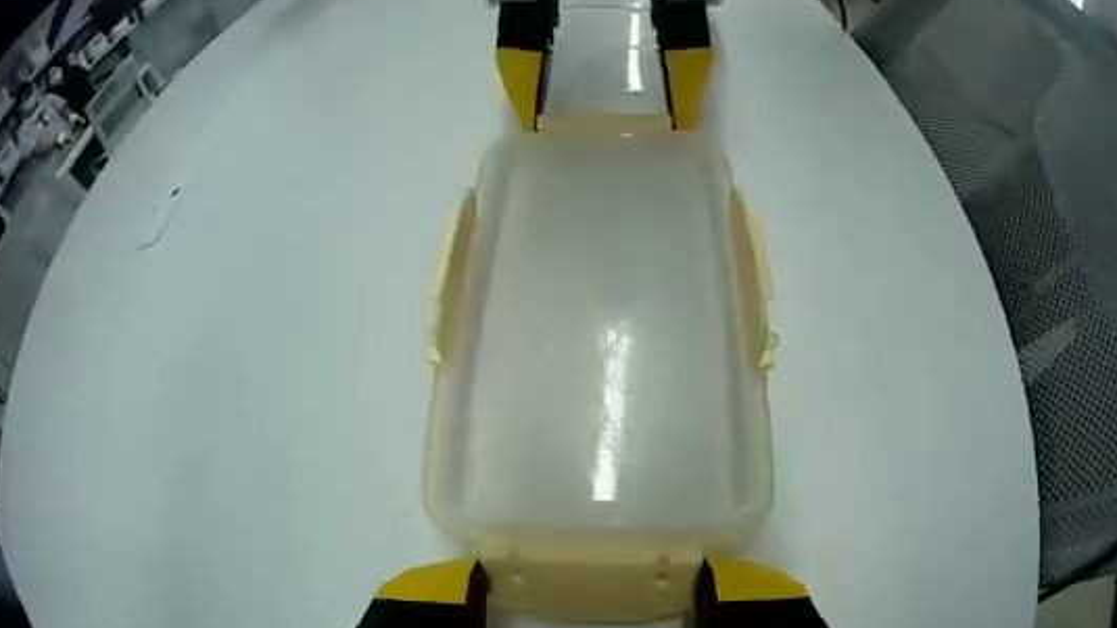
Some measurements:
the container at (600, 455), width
Approx. 11.0 centimeters.
